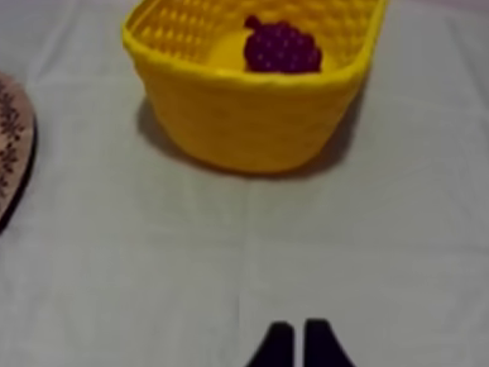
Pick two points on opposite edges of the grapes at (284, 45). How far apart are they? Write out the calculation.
Physical span: about 6.5 cm
Edges: (245, 43), (317, 47)
Span in pixels = sqrt((317 - 245)^2 + (47 - 43)^2) = 72 px
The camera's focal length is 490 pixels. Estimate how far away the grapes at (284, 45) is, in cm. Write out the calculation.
Distance from the camera = focal length * physical span / span in pixels = 490 * 6.5 / 72 = 44.2 cm
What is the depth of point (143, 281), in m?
0.318
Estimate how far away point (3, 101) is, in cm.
38.1
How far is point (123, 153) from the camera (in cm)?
38.1
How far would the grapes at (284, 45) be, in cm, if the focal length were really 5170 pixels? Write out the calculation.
Distance from the camera = focal length * physical span / span in pixels = 5170 * 6.5 / 72 = 466.7 cm
